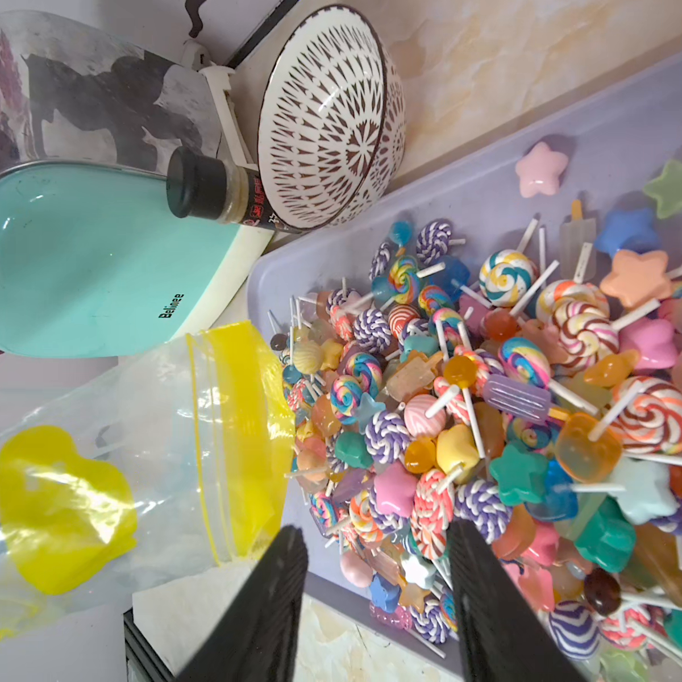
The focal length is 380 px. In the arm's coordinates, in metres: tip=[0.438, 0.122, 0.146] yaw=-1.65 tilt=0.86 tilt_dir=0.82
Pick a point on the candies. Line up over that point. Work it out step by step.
Candies: pixel (552, 413)
Spot straight below the gripper: (520, 465)
Error right in the image ~ 0.009 m
Error up in the image ~ 0.020 m
Image right, in the arm's axes = (cos(yaw), sin(yaw)) = (cos(-1.65), sin(-1.65)) = (-0.079, -0.997)
Image up, in the arm's axes = (-sin(yaw), cos(yaw)) = (0.997, -0.079)
Move = error right * image right + error up * image up = 0.009 * (-0.079, -0.997) + 0.020 * (0.997, -0.079) = (0.019, -0.011) m
Target = tip + move = (0.438, 0.122) + (0.019, -0.011) = (0.457, 0.111) m
Length of the move = sqrt(0.019**2 + (-0.011)**2) = 0.022 m
Lined up already (within 0.02 m)? 0.022 >= 0.02, so no
